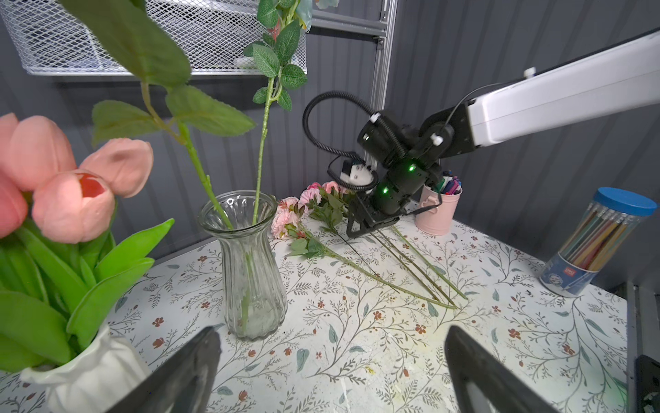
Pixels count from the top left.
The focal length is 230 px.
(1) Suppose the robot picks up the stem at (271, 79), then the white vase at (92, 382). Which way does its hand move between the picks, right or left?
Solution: left
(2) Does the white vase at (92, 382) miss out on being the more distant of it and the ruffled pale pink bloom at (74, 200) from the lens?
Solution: no
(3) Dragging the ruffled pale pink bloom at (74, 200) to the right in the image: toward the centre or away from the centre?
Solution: toward the centre
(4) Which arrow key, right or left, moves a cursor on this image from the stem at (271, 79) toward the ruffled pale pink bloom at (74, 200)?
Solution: left
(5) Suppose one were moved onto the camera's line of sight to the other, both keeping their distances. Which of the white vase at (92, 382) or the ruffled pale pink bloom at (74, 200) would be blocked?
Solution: the white vase
